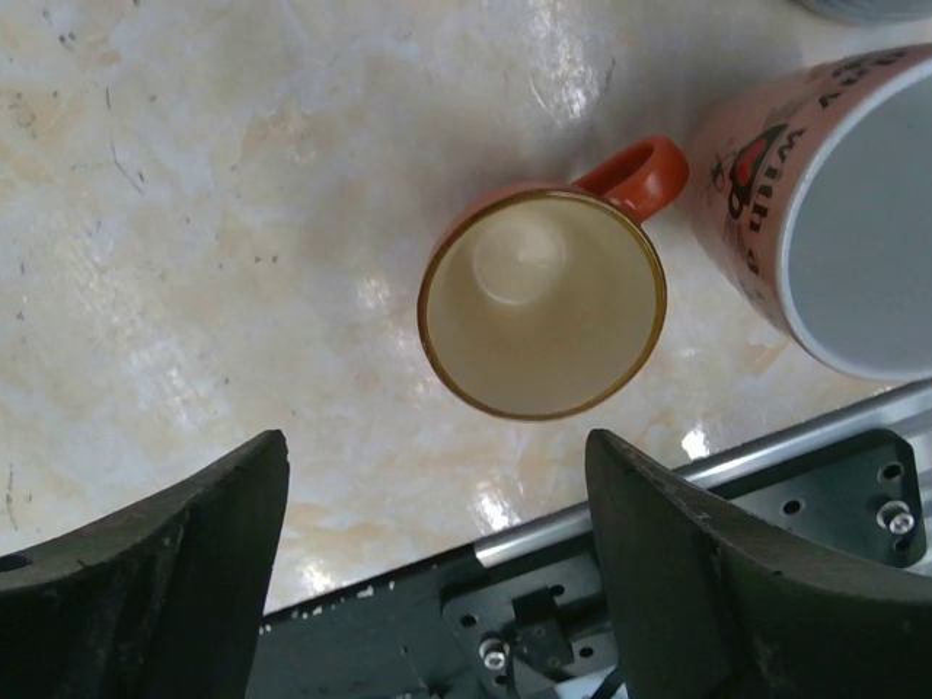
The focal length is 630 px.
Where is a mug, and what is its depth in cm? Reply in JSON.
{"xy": [875, 203], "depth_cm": 17.0}
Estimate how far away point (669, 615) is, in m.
0.093
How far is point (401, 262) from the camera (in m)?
0.212
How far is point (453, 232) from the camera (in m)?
0.156
